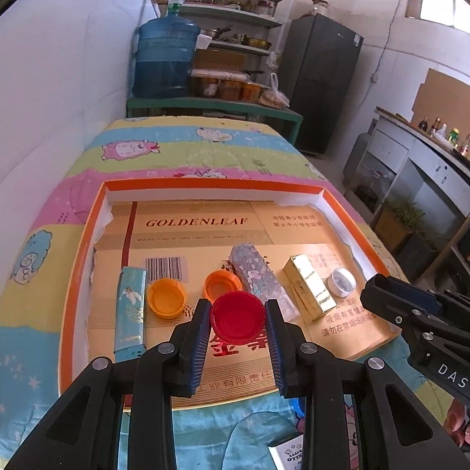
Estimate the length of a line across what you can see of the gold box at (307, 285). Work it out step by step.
Physical span ≈ 2.5 cm
Endpoints: (296, 292), (320, 278)
Apparent span = √((320 − 296)² + (292 − 278)²) = 28 px
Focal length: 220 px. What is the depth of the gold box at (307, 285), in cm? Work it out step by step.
Depth = focal length × physical span ÷ apparent span = 220 × 2.5 ÷ 28 = 19.6 cm
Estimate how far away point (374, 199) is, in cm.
129.8
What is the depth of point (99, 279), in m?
0.16
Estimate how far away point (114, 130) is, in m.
0.43
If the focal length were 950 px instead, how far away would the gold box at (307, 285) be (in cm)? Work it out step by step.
Depth = focal length × physical span ÷ apparent span = 950 × 2.5 ÷ 28 = 84.8 cm
